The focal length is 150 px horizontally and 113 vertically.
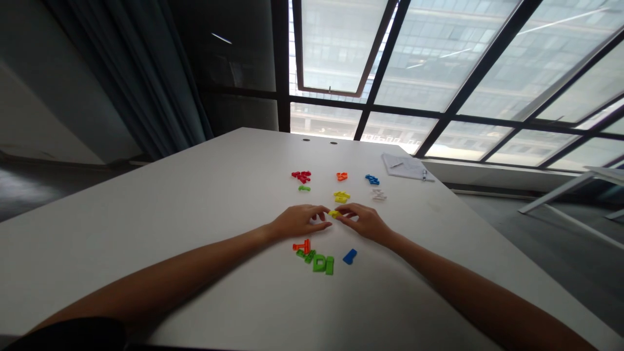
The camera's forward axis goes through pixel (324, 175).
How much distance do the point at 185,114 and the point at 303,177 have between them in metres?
1.65

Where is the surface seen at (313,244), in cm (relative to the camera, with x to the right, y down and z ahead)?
(-2.6, 21.6, 36.0)

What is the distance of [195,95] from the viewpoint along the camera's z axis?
136.3cm

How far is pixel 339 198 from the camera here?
502 millimetres

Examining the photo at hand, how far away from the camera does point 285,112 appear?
1524mm

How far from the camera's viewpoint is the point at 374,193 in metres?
0.57

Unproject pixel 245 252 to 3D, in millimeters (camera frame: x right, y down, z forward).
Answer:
(-153, 199, 296)

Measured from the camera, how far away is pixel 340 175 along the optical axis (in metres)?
0.66

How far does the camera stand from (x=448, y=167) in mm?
1677

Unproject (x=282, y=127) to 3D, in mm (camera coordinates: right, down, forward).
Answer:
(-469, -703, 1696)

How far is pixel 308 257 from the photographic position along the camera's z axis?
0.32 metres

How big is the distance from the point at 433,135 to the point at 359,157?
1335 millimetres

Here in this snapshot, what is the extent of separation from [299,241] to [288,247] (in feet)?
0.10

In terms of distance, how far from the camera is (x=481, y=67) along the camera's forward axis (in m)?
1.20

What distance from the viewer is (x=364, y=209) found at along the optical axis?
13.91 inches

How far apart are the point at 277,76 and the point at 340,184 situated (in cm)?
147.3
